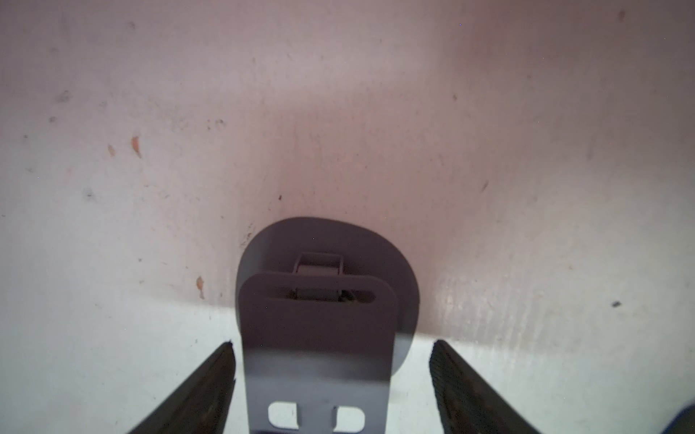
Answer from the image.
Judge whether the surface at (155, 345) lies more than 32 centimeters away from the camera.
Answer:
no
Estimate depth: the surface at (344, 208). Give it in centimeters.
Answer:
10.0 centimeters
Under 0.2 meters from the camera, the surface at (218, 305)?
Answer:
yes
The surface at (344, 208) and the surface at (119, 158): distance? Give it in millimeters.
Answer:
100 millimeters
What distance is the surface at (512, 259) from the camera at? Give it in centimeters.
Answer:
9.7 centimeters
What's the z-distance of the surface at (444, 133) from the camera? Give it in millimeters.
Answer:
89 millimeters
